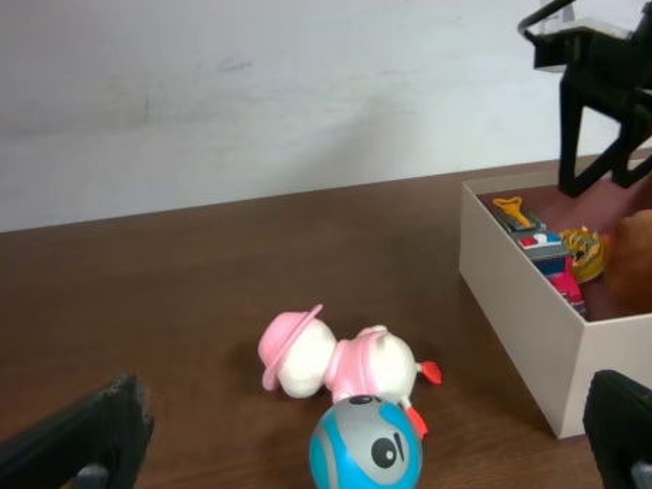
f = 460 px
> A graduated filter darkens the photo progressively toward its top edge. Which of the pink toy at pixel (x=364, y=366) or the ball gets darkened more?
The pink toy
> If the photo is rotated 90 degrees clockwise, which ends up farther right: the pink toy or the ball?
The pink toy
